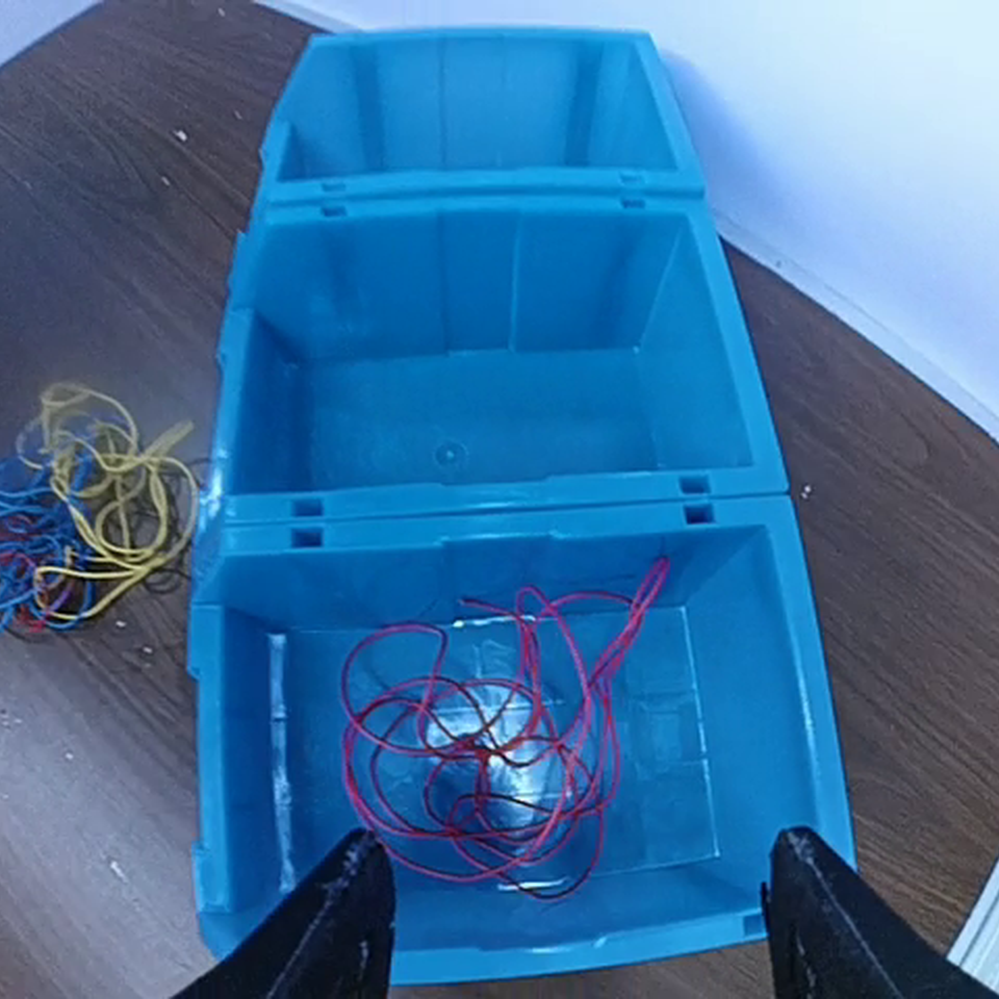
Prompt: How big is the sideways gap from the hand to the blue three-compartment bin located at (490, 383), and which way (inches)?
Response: 1.8 inches to the left

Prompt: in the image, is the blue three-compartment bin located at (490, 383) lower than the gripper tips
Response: no

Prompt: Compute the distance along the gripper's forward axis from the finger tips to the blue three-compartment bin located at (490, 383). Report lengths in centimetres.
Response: around 31.2 centimetres

